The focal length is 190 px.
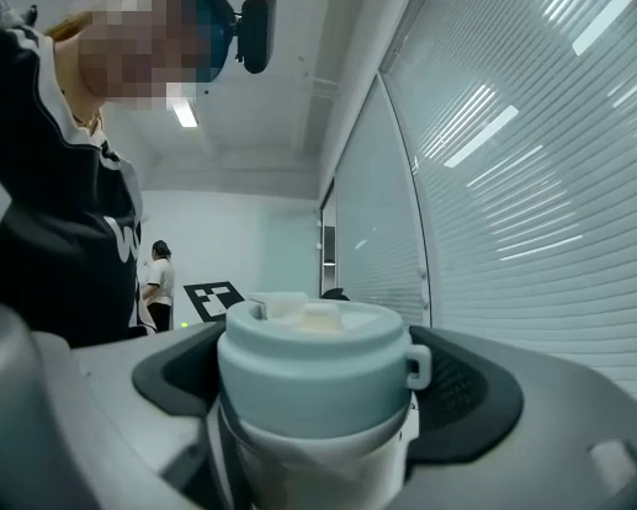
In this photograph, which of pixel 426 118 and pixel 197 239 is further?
pixel 197 239

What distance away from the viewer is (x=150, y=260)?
2218 mm

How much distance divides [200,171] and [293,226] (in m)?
1.827

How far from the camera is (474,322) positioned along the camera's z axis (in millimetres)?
373

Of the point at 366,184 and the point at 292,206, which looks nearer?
the point at 366,184

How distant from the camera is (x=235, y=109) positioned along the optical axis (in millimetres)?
2008

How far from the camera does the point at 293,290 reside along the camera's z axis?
245.0cm

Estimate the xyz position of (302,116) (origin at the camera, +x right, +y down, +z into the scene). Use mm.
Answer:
(-213, -1806, 2070)

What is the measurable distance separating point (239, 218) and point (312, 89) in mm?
1931

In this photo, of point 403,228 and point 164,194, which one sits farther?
point 164,194

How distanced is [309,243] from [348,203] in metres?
1.276

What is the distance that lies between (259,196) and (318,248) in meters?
1.173

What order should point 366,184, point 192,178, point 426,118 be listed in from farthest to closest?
point 192,178 > point 366,184 > point 426,118

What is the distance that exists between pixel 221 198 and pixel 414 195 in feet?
8.919

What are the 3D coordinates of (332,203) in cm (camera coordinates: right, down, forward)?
(17.7, -66.5, 237.1)

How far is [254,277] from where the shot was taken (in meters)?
2.407

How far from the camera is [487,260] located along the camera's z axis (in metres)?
0.353

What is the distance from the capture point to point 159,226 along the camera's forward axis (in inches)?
91.35

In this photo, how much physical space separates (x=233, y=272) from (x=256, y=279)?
33.1cm

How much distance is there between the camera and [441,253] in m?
0.500

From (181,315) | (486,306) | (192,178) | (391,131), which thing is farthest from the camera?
(192,178)

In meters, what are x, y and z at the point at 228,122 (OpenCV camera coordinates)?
(-1.339, -1.930, 2.215)

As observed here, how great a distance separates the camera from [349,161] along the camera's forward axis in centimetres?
138.6
